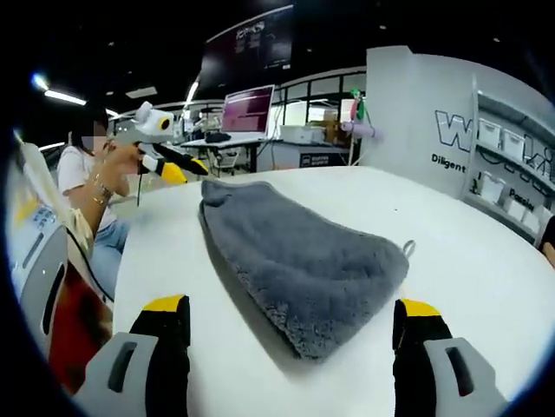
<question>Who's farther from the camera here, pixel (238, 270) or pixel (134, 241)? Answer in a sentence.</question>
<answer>I'd go with pixel (134, 241).</answer>
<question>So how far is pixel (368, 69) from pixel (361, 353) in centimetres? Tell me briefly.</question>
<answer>Around 325.0 cm, point to point.</answer>
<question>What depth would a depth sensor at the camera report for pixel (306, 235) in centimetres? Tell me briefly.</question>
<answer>Roughly 24.0 cm from the viewpoint.</answer>
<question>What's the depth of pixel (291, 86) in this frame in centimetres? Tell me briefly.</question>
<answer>433.8 cm from the camera.</answer>
